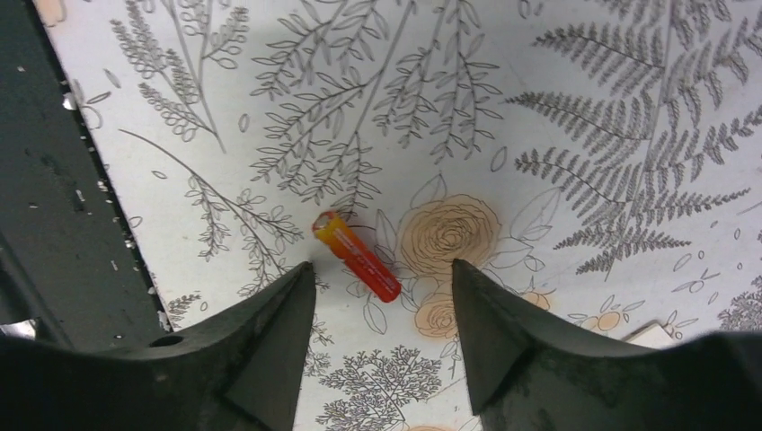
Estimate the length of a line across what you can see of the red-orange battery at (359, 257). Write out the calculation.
True size ~ 4.4 cm
Edges: (318, 217), (397, 295)
Size in pixels = sqrt((397 - 318)**2 + (295 - 217)**2) = 111 px
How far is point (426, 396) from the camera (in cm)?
20.2
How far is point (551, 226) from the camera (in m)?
0.152
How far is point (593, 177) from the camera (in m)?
0.142
